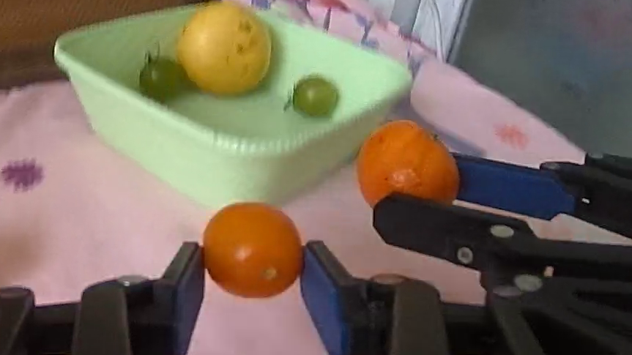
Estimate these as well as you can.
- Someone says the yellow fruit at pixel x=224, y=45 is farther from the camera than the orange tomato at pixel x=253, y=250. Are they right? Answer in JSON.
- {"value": "yes"}
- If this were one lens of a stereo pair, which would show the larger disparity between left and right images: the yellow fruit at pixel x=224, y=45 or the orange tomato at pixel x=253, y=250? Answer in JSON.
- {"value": "the orange tomato"}
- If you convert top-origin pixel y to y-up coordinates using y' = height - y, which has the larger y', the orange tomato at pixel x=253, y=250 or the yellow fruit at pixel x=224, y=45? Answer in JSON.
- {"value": "the yellow fruit"}
